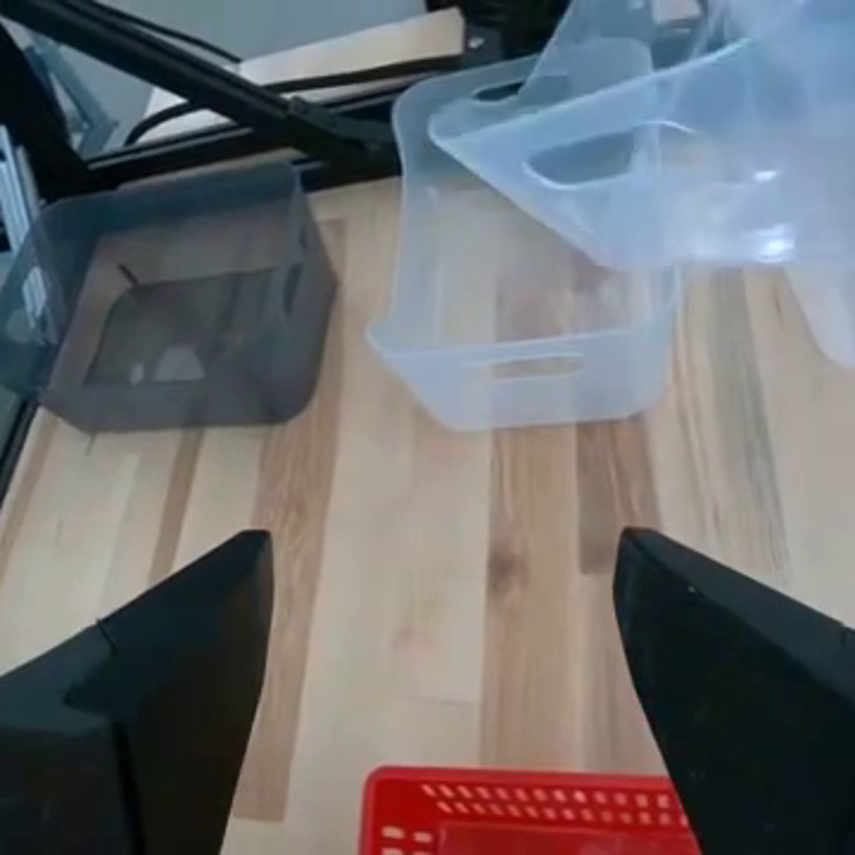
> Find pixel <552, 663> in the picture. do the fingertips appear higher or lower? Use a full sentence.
The fingertips are higher in the picture.
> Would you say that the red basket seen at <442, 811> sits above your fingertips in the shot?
No.
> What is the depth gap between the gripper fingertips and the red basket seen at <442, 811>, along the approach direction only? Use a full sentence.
For the fingertips to be even with the red basket seen at <442, 811>, the arm must advance 14 cm.
